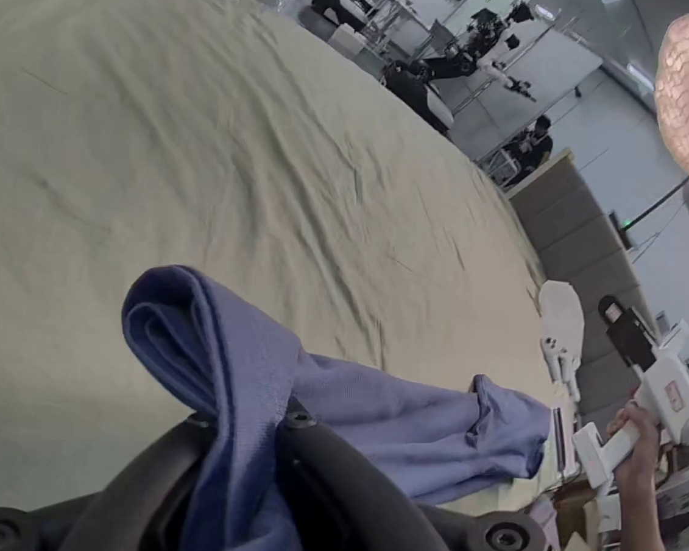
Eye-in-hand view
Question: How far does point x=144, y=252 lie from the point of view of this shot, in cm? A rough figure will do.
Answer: 23 cm

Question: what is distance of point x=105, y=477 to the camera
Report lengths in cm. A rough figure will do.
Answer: 14 cm

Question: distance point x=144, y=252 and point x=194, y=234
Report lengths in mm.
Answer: 49 mm

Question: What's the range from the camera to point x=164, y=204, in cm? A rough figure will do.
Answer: 26 cm

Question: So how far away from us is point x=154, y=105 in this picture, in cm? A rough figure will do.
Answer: 30 cm

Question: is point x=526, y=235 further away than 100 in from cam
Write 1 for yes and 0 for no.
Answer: 0

